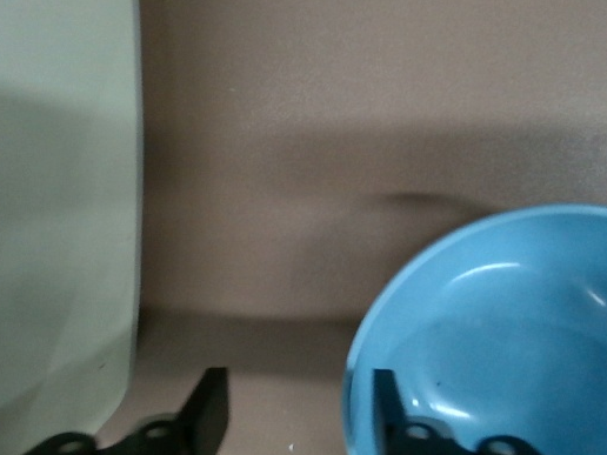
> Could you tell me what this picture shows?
It's a close view of a brownish surface with a shiny blue bowl on the right, a pale, smooth object on the left, and two black gripper fingers at the bottom.
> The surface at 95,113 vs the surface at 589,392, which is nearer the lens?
Pretty sure it's the surface at 95,113.
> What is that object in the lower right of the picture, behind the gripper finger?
It's a round blue bowl with a glossy inside.
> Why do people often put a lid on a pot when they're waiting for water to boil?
A lid keeps the heat and steam in, so the water boils sooner.
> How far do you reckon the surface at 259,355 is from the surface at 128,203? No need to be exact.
approx 3 inches
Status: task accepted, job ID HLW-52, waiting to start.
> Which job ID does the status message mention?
The job ID is HLW-52.
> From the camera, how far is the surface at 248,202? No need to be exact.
It's roughly 8 inches from the lens.
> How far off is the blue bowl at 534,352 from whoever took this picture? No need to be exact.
The camera is 7 inches from the blue bowl at 534,352.
